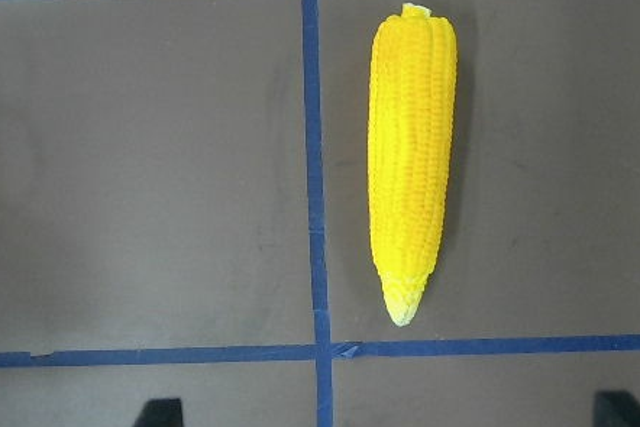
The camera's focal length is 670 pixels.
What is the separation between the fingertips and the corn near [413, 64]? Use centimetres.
24.4
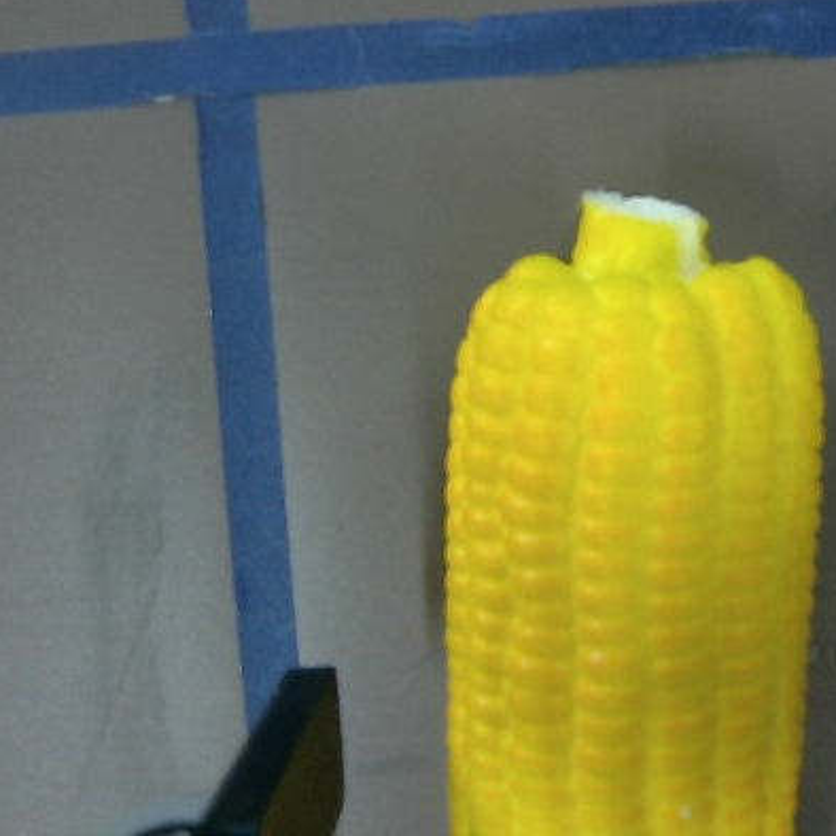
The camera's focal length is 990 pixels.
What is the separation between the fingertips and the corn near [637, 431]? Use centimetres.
6.4
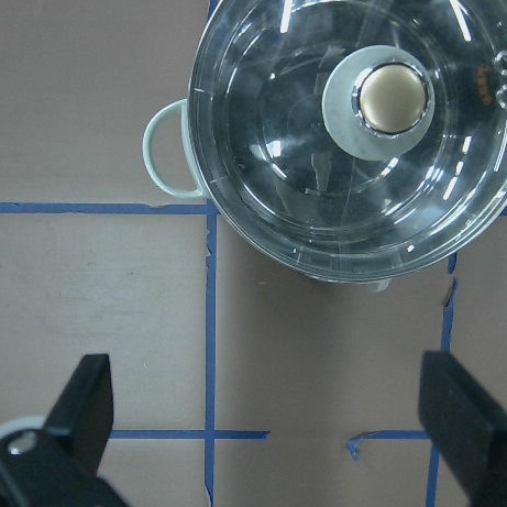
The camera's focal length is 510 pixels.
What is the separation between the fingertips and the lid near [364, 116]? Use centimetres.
18.9
